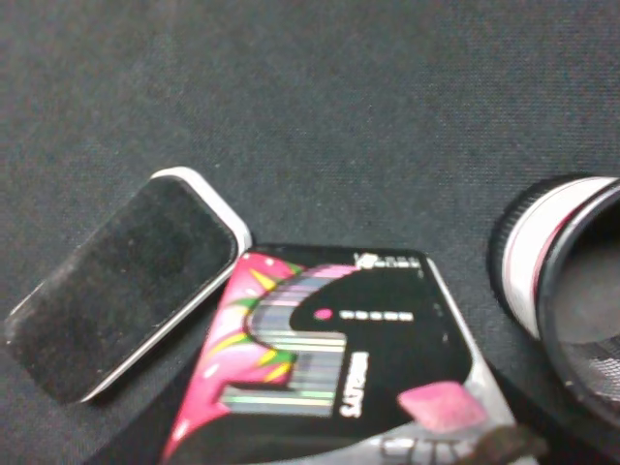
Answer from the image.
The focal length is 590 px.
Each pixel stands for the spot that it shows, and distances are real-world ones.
how far away is the point at (337, 101) from the point at (91, 356) About 17.1 centimeters apart.
Depth estimate for the point at (337, 101), please. The camera is 28.7 centimeters from the point at (337, 101).
How far does the point at (46, 368) lie from the point of view of this shot? Roughly 28.8 centimeters.
What's the camera depth reading for the point at (437, 110)? Approximately 28.3 centimeters.
